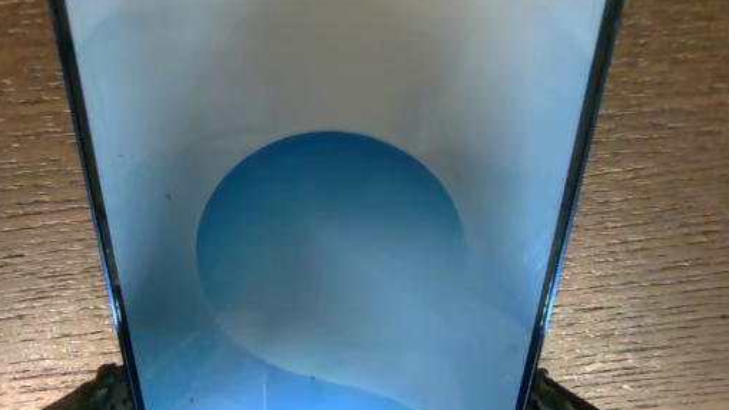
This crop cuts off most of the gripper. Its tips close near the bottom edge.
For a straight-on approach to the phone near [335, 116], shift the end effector 0.000 m right and 0.058 m up.
